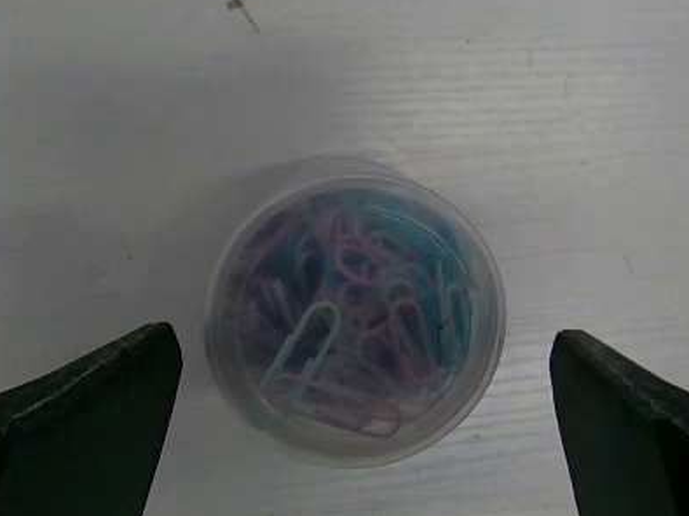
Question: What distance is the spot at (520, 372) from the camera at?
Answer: 19.3 centimetres.

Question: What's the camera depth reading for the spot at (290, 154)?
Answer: 17.9 centimetres.

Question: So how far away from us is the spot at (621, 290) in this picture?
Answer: 19.0 centimetres.

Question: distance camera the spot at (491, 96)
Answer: 17.9 centimetres.

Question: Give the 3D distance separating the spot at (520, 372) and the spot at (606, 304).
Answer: 3.1 centimetres.

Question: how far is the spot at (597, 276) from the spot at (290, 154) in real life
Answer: 9.1 centimetres.

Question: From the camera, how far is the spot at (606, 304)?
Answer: 19.0 centimetres.

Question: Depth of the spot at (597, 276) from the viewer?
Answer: 18.9 centimetres.

